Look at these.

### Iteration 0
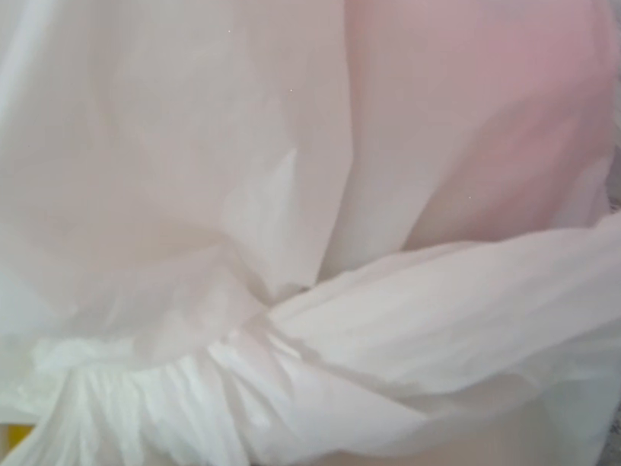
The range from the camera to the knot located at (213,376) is 87 mm.

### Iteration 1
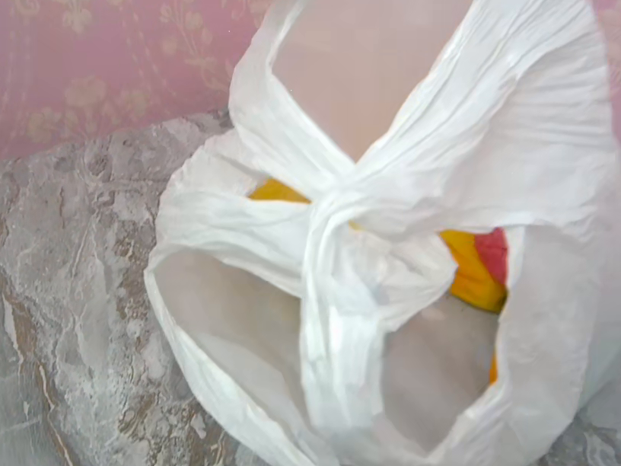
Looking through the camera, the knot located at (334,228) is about 189 mm away.
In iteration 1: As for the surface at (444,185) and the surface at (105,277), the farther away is the surface at (105,277).

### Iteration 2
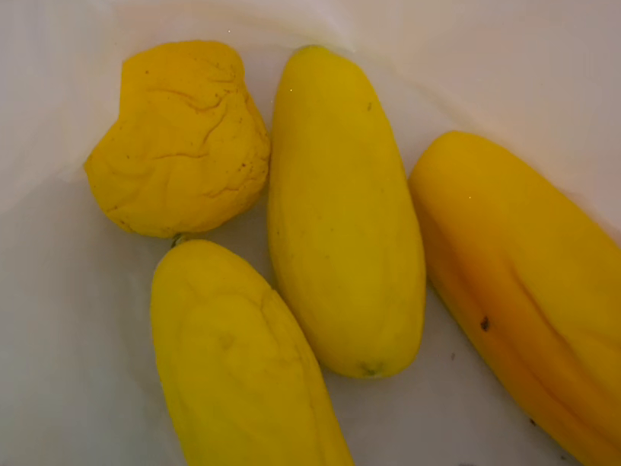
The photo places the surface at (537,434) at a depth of 204 mm.
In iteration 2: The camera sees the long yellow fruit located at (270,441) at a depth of 143 mm.

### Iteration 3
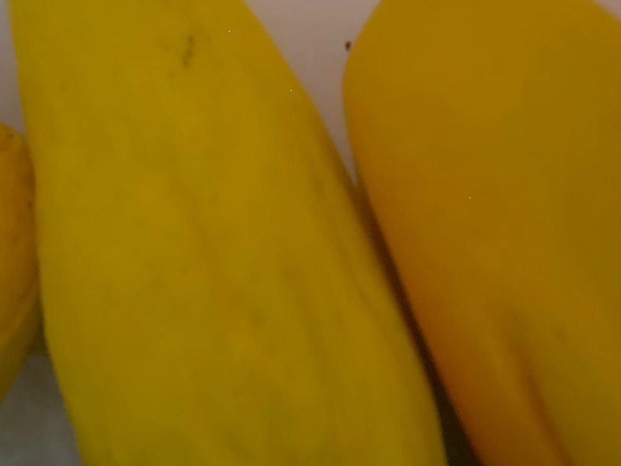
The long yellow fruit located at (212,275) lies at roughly 66 mm from the camera.

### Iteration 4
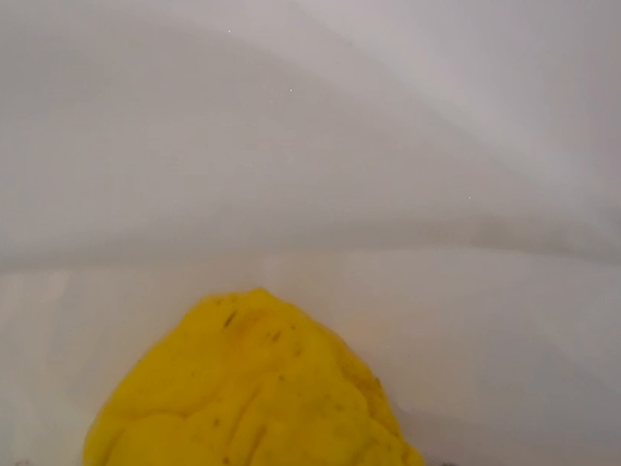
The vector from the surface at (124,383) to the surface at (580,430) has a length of 115 mm.
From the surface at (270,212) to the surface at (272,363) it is 81 mm.
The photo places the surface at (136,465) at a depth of 95 mm.
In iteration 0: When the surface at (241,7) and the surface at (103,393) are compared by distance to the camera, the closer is the surface at (241,7).

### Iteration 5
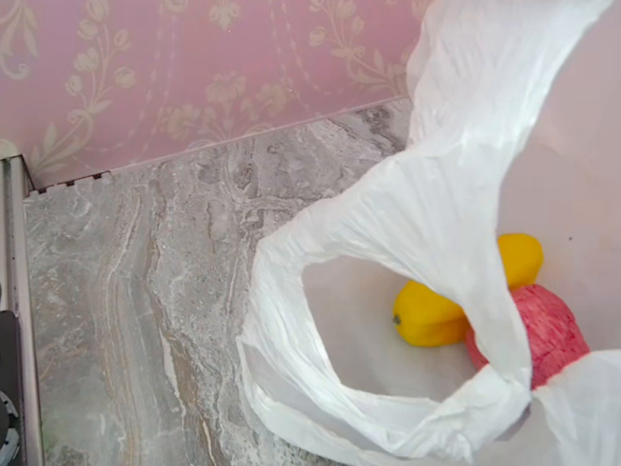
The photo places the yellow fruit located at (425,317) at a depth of 381 mm.
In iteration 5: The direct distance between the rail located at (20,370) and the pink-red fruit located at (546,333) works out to 361 mm.
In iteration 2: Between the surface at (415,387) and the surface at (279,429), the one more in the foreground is the surface at (279,429).
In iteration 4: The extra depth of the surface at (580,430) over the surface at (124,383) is 36 mm.
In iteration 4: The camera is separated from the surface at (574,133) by 177 mm.
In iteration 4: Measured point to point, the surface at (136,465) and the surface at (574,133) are 158 mm apart.
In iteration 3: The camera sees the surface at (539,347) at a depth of 74 mm.
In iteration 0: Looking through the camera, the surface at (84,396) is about 85 mm away.
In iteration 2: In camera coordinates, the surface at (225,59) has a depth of 187 mm.
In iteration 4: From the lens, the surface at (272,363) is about 104 mm away.
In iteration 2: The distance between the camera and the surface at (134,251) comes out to 205 mm.
